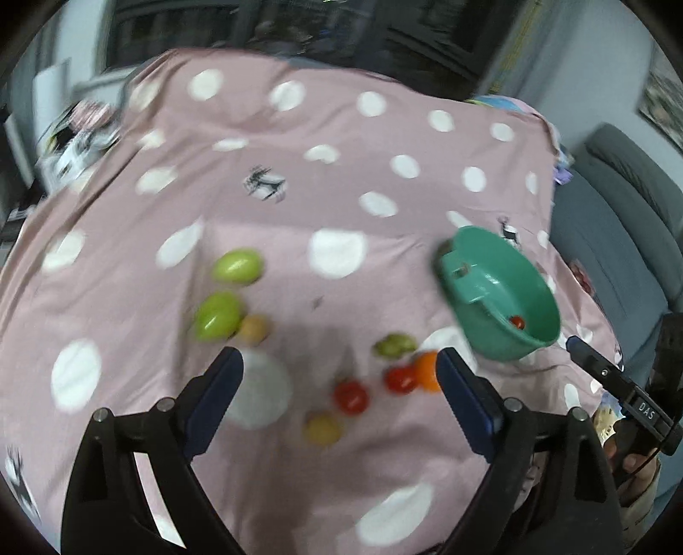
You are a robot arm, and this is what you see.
Operator: What's the camera depth reading for the spot at (x=216, y=312)? I need it in millimeters. Roughly is fine.
Robot: 199 millimetres.
Operator: Which is nearer in depth, the spot at (x=475, y=325) or the spot at (x=413, y=131)?
Robot: The spot at (x=475, y=325).
Operator: Which is the far one, the spot at (x=383, y=461) or the spot at (x=428, y=229)?
Robot: The spot at (x=428, y=229).
